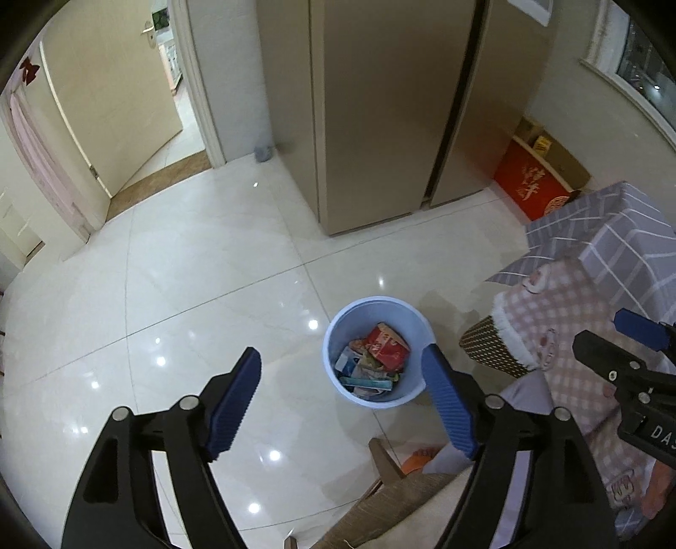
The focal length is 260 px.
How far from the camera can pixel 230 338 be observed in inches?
30.84

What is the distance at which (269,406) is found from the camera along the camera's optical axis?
692 mm

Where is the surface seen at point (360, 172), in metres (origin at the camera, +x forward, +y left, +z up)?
(0.729, -0.060, 0.330)

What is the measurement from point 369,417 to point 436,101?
0.938 m

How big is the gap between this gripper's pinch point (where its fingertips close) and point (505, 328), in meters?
0.364

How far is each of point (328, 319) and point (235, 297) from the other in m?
0.332

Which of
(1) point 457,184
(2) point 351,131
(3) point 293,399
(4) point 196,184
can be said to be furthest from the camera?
(4) point 196,184

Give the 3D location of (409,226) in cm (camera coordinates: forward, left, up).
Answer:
(101.6, -27.8, 22.9)

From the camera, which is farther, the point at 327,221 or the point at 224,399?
the point at 327,221

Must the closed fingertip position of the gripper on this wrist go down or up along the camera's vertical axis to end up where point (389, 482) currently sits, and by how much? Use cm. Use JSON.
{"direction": "down", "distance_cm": 32.8}

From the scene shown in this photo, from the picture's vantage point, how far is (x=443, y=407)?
8.4 cm

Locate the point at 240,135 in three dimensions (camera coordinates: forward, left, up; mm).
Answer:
(1123, 520, 763)

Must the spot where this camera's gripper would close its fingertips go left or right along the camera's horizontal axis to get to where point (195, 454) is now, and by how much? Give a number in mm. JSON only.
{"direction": "left", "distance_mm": 39}

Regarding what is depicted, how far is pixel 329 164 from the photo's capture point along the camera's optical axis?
0.658m

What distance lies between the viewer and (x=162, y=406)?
2.146 feet

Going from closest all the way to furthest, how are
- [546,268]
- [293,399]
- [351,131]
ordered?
1. [546,268]
2. [351,131]
3. [293,399]

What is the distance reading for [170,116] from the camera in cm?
127.9

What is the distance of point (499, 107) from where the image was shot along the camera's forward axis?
25.55 inches

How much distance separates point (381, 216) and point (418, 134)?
0.368 metres

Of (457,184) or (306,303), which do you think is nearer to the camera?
(306,303)

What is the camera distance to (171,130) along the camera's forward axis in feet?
4.443

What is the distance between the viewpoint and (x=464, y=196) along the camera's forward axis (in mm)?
1118

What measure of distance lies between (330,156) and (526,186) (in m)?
1.063

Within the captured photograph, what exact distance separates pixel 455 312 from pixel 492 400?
0.852 metres

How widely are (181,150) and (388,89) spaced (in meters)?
1.478

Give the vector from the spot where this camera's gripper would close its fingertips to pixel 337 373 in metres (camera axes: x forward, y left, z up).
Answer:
(0.590, 0.009, -0.229)

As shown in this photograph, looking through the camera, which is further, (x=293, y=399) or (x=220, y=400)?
(x=293, y=399)
